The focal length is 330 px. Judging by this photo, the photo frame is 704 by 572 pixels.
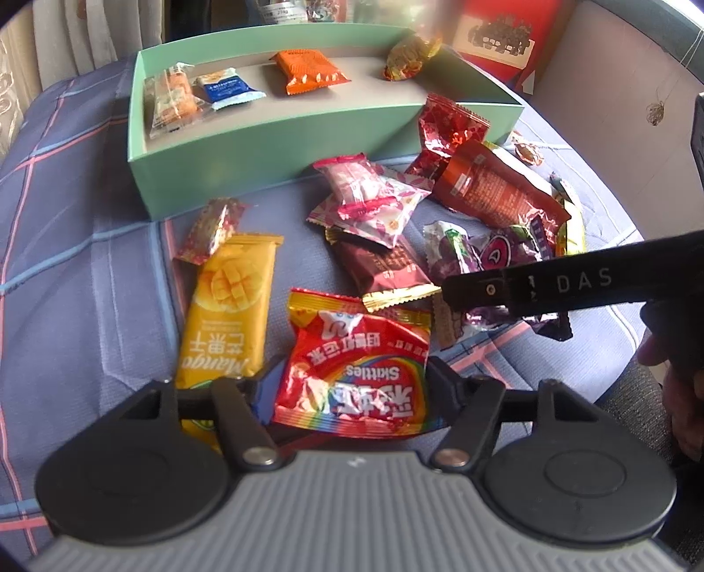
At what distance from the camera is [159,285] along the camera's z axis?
173 millimetres

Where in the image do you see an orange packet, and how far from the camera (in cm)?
[307, 71], 29.1 cm

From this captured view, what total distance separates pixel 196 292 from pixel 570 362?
0.251 metres

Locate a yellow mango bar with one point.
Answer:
(229, 303)

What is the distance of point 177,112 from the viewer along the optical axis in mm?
227

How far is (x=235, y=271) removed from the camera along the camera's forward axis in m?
0.174

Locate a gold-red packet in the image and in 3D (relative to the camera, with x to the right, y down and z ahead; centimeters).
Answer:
(408,57), at (6.6, -27.2, 32.5)

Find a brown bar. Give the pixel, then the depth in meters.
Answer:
(383, 268), 0.191 meters

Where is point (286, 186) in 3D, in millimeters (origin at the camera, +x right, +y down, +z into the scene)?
(-50, -70, 229)

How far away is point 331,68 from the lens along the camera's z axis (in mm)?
300

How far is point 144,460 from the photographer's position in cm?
5.0

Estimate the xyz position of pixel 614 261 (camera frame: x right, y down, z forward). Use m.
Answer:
(0.088, -0.007, 0.085)

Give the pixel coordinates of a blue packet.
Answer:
(226, 89)

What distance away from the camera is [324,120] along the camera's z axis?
0.202 metres

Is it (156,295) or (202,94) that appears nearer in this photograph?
(156,295)

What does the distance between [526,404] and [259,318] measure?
0.130 m

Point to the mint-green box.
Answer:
(273, 145)

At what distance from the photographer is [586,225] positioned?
287mm

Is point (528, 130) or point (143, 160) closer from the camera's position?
point (143, 160)

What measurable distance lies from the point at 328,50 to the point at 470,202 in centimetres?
30.6

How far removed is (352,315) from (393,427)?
0.180 ft

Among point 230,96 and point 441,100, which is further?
point 230,96

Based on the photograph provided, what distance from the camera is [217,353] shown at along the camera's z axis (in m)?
0.150
